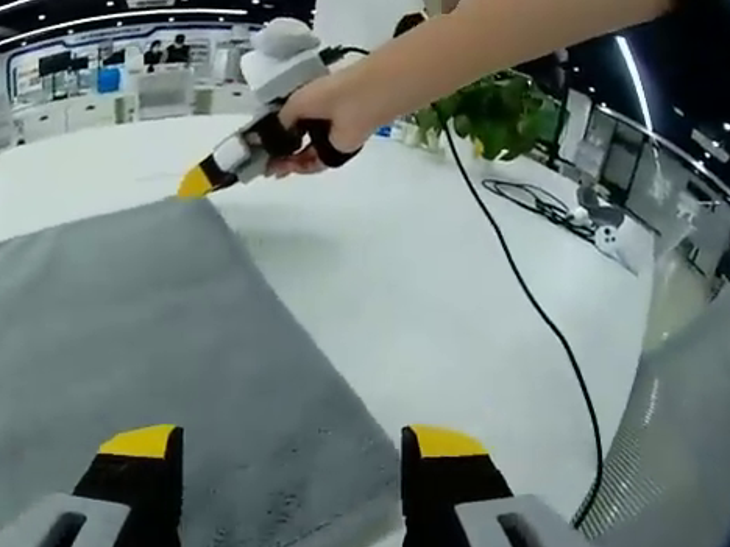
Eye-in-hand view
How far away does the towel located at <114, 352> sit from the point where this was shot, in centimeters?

I'd say 15.4 centimeters.

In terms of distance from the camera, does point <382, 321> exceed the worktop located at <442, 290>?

No.

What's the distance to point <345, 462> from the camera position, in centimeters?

Point <345, 462> sits about 14.4 centimeters away.

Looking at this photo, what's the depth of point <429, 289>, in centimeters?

Somewhere near 29.4 centimeters.

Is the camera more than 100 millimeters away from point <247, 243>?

Yes.

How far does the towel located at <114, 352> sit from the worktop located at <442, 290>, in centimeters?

About 26.5 centimeters apart.

